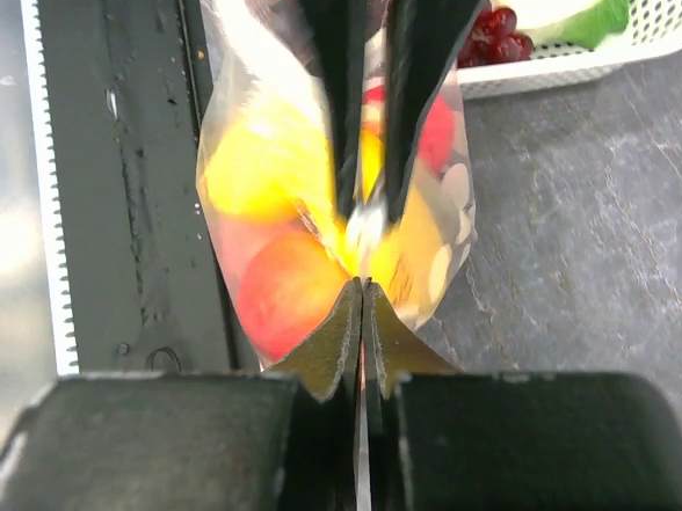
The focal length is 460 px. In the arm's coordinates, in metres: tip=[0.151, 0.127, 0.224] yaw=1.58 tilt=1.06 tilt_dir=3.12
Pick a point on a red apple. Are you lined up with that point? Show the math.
Red apple: pixel (292, 284)
Spot straight below the gripper: (348, 313)
Offset right in the picture ≈ -0.028 m
Offset up in the picture ≈ 0.008 m
Picture right, in the arm's axes = (cos(yaw), sin(yaw)) = (cos(1.58), sin(1.58)) = (-0.009, 1.000)
Picture up, in the arm's axes = (-sin(yaw), cos(yaw)) = (-1.000, -0.009)
Move = offset right * picture right + offset up * picture up = -0.028 * (-0.009, 1.000) + 0.008 * (-1.000, -0.009) = (-0.008, -0.028) m
New position = tip + move = (0.151, 0.127) + (-0.008, -0.028) = (0.143, 0.099) m
Distance to move = sqrt((-0.008)^2 + (-0.028)^2) = 0.029 m
Lined up (within 0.02 m)? 0.029 >= 0.02, so no
